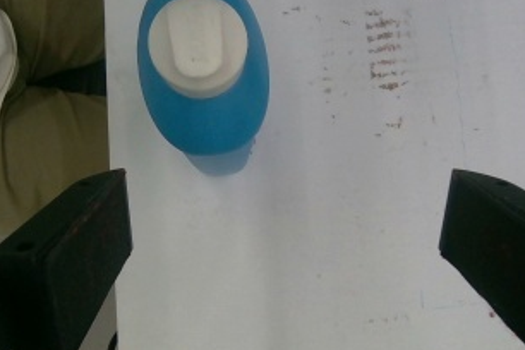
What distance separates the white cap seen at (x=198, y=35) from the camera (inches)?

Around 4.5in.

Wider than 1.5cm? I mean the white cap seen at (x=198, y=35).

yes

